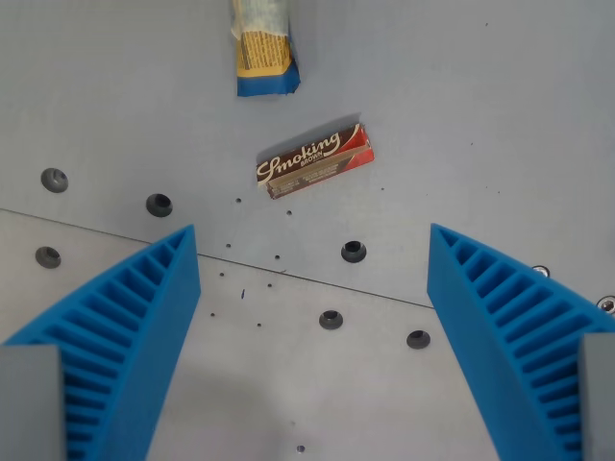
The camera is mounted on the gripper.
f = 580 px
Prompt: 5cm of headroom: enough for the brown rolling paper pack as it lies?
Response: yep

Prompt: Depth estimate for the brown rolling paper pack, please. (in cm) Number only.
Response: 36.2

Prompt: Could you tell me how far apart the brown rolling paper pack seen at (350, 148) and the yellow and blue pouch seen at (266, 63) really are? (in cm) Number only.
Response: 7.2

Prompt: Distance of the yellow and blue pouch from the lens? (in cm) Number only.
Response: 33.6

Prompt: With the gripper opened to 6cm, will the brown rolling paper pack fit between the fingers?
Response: yep

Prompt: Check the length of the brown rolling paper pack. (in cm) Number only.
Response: 7.5

